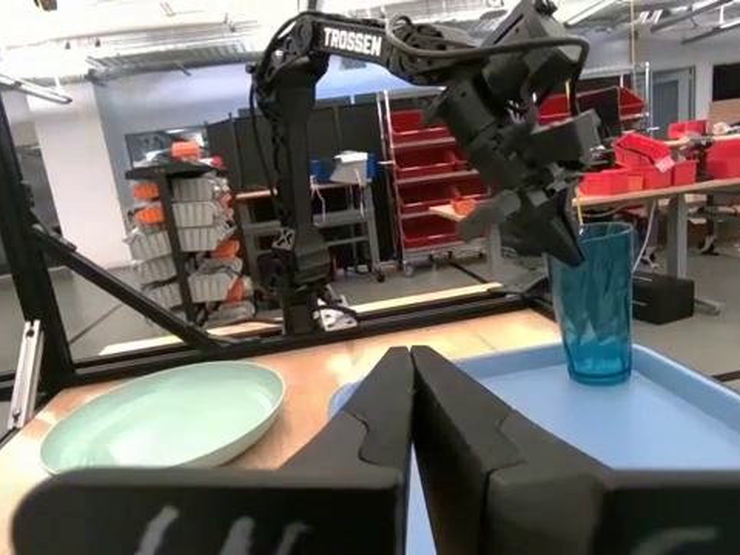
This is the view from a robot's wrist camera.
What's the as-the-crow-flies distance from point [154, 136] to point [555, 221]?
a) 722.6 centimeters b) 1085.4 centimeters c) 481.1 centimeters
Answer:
c) 481.1 centimeters
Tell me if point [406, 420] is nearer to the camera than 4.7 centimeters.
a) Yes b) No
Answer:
b) No
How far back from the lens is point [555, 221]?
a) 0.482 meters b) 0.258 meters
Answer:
a) 0.482 meters
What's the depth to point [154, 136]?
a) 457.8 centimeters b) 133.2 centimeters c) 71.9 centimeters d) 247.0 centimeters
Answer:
a) 457.8 centimeters
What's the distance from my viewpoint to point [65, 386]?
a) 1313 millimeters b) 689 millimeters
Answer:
b) 689 millimeters
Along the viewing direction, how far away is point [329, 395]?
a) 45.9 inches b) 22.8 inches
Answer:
b) 22.8 inches
